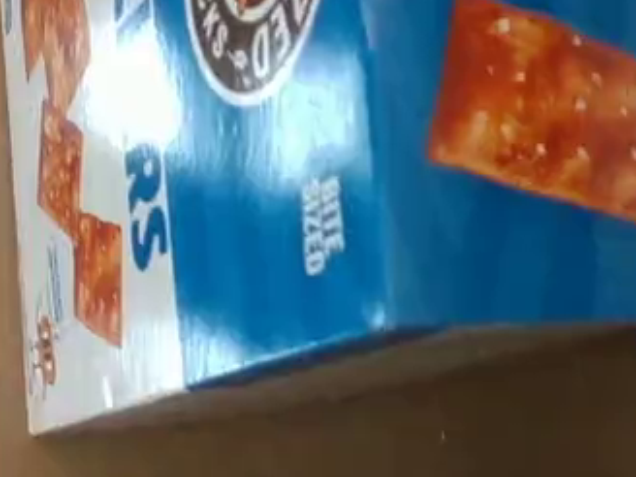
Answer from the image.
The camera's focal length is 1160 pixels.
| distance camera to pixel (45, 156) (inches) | 12 |
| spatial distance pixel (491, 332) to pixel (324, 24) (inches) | 2 |
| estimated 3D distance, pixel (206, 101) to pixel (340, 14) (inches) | 2 |
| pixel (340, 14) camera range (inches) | 6 |
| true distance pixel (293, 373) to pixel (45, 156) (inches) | 5 |
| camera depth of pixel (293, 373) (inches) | 8 |
